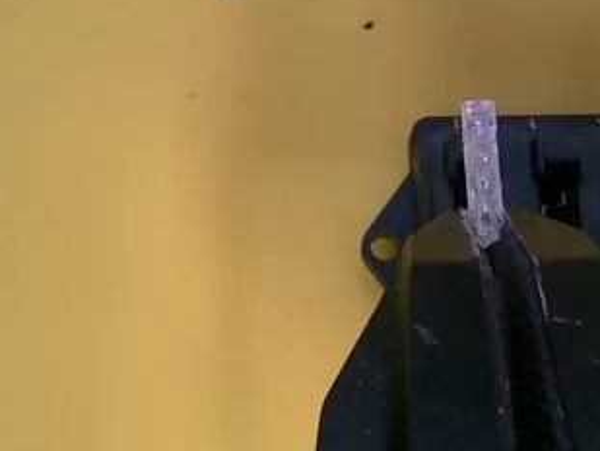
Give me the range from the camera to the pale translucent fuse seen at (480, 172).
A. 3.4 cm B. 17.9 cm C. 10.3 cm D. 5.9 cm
C.

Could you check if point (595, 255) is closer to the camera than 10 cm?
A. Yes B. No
A.

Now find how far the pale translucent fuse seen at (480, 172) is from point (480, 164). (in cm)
0.2 cm.

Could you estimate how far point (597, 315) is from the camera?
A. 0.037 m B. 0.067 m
B.

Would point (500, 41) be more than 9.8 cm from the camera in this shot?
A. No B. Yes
B.

